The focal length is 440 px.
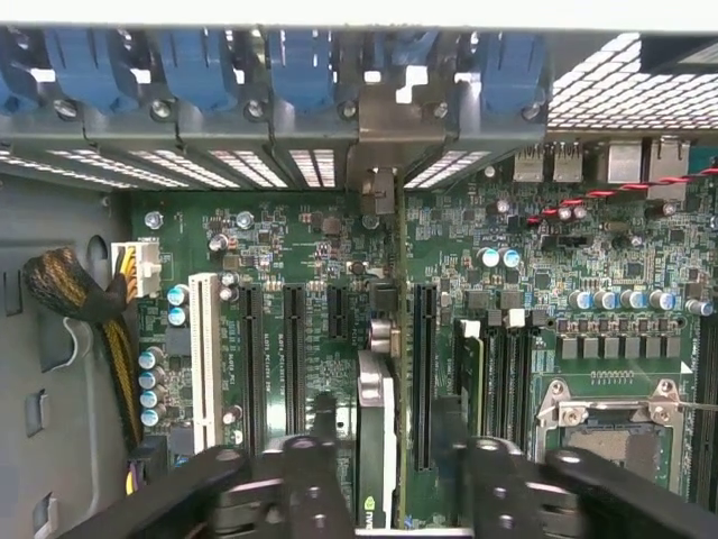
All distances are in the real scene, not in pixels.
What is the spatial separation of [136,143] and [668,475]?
0.907 feet

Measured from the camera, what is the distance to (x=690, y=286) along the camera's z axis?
0.214m

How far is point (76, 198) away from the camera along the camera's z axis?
0.172m

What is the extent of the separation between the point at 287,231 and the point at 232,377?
2.92 inches

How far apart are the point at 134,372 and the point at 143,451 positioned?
36 mm

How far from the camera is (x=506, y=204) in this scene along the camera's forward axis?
20.0 centimetres

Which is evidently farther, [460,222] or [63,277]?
[460,222]

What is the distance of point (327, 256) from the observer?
8.20 inches

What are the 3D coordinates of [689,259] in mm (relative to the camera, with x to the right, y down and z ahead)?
(163, -7, 215)

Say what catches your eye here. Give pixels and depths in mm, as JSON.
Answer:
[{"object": "CPU socket", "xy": [611, 417], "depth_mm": 218}, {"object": "gpu", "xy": [376, 417], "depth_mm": 143}]

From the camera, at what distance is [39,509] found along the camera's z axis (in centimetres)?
15.2

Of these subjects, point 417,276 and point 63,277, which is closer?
point 63,277

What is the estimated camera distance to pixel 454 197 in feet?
0.684

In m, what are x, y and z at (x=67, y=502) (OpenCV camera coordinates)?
(-0.111, 0.087, 0.167)

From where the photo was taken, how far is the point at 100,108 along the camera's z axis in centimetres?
8.9

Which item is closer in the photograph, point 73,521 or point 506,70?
point 506,70

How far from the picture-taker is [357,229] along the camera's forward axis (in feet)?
0.682

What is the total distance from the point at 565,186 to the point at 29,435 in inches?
9.39
